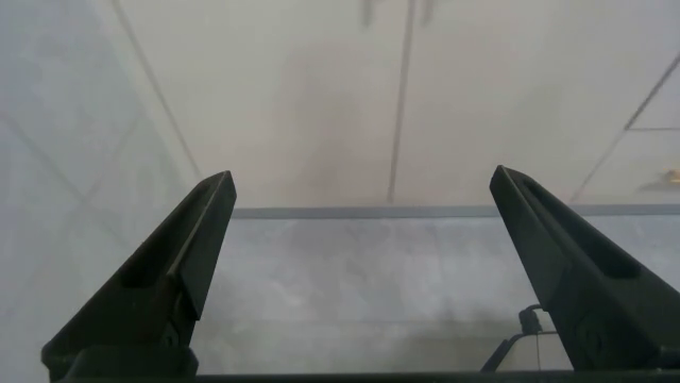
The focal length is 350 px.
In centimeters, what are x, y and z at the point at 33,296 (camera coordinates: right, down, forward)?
(-34.0, 11.4, 38.9)

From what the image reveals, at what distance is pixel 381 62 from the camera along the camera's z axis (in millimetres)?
521

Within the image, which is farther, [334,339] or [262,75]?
[334,339]

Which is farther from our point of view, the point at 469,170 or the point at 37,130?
the point at 469,170

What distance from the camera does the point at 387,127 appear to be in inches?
24.13

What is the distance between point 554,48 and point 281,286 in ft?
2.178

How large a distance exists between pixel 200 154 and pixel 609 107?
731 mm

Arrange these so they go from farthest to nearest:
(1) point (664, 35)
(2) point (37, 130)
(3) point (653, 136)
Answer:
(3) point (653, 136) > (1) point (664, 35) > (2) point (37, 130)

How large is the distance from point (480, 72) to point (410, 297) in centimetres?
46.6

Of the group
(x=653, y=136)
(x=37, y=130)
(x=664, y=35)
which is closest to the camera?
(x=37, y=130)

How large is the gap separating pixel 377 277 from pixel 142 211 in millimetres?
489

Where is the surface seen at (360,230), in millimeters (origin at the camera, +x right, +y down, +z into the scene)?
(63, 87, 865)

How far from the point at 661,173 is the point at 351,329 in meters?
0.717

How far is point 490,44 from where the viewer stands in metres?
0.498

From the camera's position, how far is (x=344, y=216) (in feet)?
2.931

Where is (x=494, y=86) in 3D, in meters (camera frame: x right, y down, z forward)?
(0.255, -0.174, 0.549)

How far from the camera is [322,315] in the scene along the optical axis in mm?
727

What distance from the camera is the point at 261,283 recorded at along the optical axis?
0.773m

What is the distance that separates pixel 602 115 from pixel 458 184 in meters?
0.272

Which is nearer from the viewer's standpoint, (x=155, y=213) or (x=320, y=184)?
(x=155, y=213)

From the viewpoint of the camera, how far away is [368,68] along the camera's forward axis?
0.529 metres

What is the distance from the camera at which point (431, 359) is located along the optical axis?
660mm

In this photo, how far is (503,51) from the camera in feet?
1.659
